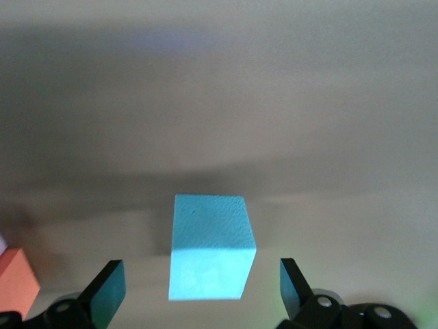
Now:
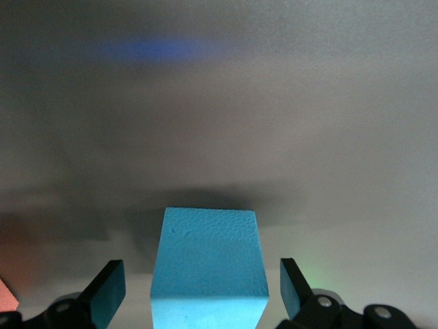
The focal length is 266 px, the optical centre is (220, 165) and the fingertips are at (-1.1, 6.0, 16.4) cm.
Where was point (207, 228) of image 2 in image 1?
[208, 208]
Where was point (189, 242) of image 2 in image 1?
[196, 217]
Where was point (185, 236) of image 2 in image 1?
[192, 213]
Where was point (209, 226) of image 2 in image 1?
[209, 206]
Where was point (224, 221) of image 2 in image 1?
[220, 203]
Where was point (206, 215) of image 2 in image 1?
[206, 199]
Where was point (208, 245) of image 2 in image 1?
[210, 219]
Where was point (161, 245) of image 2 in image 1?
[175, 219]
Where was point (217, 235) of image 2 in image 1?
[216, 212]
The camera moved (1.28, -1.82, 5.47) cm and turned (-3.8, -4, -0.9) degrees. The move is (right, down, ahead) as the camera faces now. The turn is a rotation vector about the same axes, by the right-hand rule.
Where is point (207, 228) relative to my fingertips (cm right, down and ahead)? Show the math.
In image 1: (208, 208)
Lens distortion: small
Without the rotation = (208, 208) rotated by (3.8, 4, 0.9) degrees = (226, 190)
Disparity in y = 190 − 228 = -38 px
Pixels from centre = 190 − 165 = 25 px
Depth = (focal length × move down − pixels from centre × move ahead) ÷ disparity = (266 × (-1.82) − 25 × 5.47) ÷ (-38) = (-484.12 − 136.75) ÷ (-38) = -620.87 ÷ (-38) = 16.3 cm
Right of the camera = (x − centre x) × depth ÷ focal length = (207 − 220) × 16.3 ÷ 266 = -0.8 cm
Down from the camera = (y − centre y) × depth ÷ focal length = (228 − 165) × 16.3 ÷ 266 = 3.9 cm
Offset = (right, down, depth) − fingertips = (-0.8, 3.9, 16.3) − (-1.1, 6.0, 16.4) = (0.3, -2.1, -0.1) cm
Between the fingers? no
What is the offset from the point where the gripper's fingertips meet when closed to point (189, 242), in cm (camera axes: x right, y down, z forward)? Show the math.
In image 1: (196, 217)
Lens distortion: small
Without the rotation = (196, 217) rotated by (3.8, 4, 0.9) degrees = (214, 198)
Disparity in y = 198 − 242 = -44 px
Pixels from centre = 198 − 165 = 33 px
Depth = (focal length × move down − pixels from centre × move ahead) ÷ disparity = (266 × (-1.82) − 33 × 5.47) ÷ (-44) = (-484.12 − 180.51) ÷ (-44) = -664.63 ÷ (-44) = 15.1 cm
Right of the camera = (x − centre x) × depth ÷ focal length = (189 − 220) × 15.1 ÷ 266 = -1.8 cm
Down from the camera = (y − centre y) × depth ÷ focal length = (242 − 165) × 15.1 ÷ 266 = 4.4 cm
Offset = (right, down, depth) − fingertips = (-1.8, 4.4, 15.1) − (-1.1, 6.0, 16.4) = (-0.7, -1.6, -1.3) cm
Between the fingers? maybe
